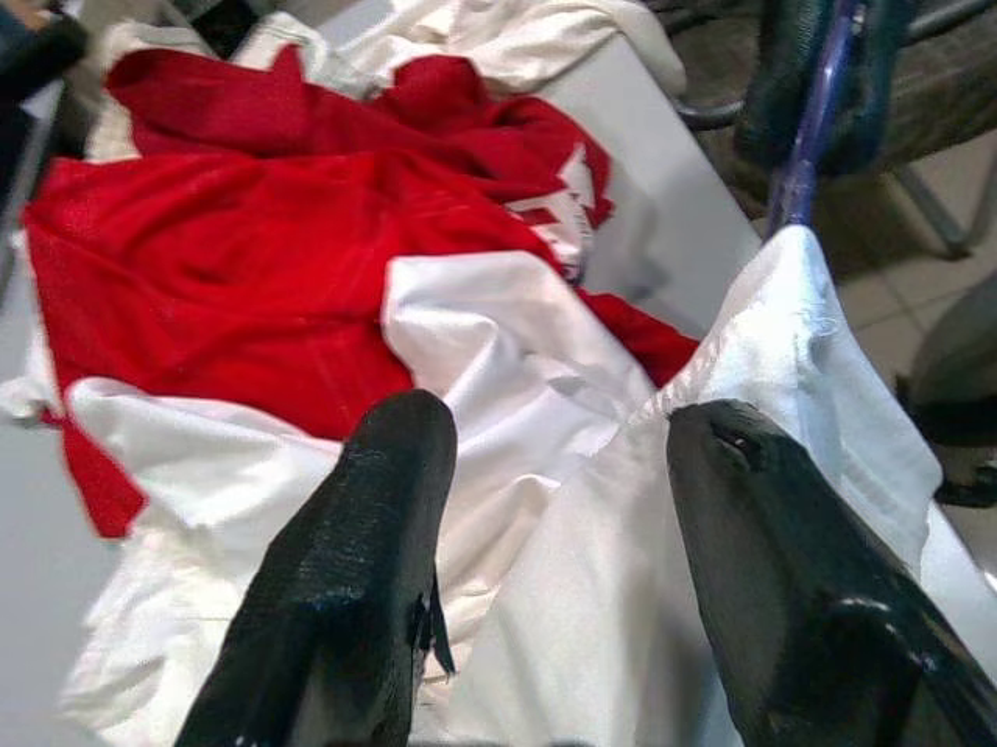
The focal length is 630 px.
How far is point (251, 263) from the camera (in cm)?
36.1
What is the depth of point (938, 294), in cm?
96.9
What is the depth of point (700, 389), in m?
0.120
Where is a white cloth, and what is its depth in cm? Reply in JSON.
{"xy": [521, 42], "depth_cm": 49.6}
